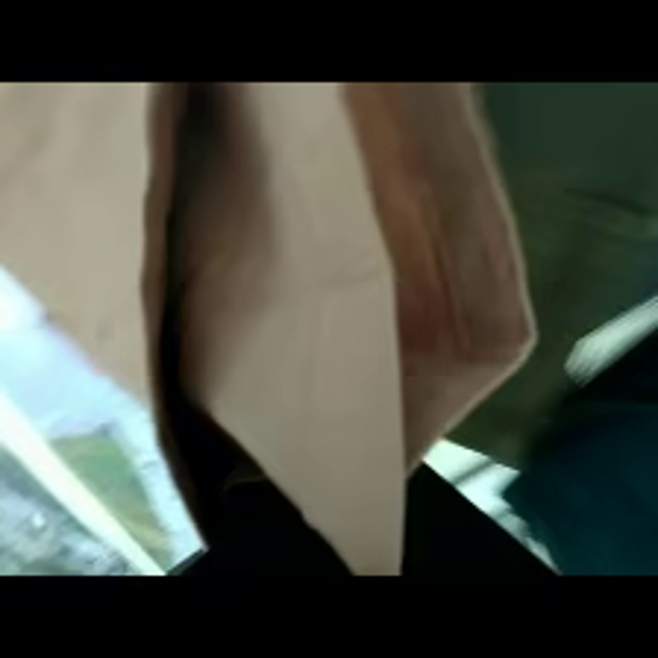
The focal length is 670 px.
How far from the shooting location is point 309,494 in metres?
0.113

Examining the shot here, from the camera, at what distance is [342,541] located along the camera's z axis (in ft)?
0.361

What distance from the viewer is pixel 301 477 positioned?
114 millimetres

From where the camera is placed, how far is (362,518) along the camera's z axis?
0.109 m
